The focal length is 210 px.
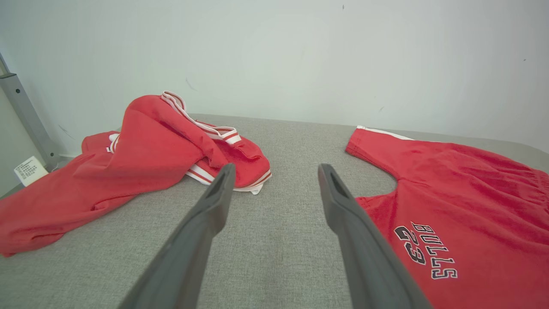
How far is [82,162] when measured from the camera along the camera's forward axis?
243 millimetres

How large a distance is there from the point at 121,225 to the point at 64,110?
2.265 ft

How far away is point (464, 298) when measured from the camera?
17.2 cm

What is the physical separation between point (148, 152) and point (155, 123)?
0.218ft

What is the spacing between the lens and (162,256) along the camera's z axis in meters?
0.062

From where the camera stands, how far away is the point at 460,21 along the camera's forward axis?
1.659ft

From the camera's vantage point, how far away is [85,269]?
0.175 m

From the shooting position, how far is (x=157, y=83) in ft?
1.949

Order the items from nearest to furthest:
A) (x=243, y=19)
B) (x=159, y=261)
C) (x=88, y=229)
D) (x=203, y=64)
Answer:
(x=159, y=261) → (x=88, y=229) → (x=243, y=19) → (x=203, y=64)

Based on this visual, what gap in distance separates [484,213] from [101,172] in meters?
0.432

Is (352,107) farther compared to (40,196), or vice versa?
(352,107)

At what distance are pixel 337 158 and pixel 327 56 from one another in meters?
0.346

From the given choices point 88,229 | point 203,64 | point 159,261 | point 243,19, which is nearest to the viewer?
point 159,261

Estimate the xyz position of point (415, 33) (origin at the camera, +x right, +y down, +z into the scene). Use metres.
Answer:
(0.362, -0.291, 0.521)

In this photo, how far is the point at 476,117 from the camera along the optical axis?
0.637 metres

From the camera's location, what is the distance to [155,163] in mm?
226

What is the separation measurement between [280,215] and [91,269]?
17.8cm

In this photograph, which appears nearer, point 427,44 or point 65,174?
point 65,174

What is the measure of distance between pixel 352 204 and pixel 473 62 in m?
0.753

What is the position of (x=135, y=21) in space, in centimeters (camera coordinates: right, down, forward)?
(-34.3, -31.6, 51.4)

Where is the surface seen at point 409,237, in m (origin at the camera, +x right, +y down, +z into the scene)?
(0.132, 0.088, 0.200)

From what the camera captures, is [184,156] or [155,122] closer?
[184,156]

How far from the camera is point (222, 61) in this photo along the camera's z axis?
56.2 cm
